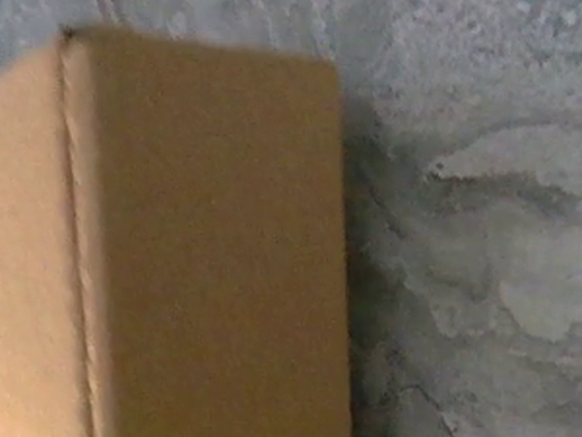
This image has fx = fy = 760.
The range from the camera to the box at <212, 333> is 9.1 centimetres.
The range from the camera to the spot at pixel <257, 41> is 13.8 centimetres.
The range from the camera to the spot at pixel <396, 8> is 11.5 centimetres.
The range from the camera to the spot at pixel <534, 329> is 9.9 centimetres.
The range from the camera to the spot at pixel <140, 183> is 8.6 centimetres.
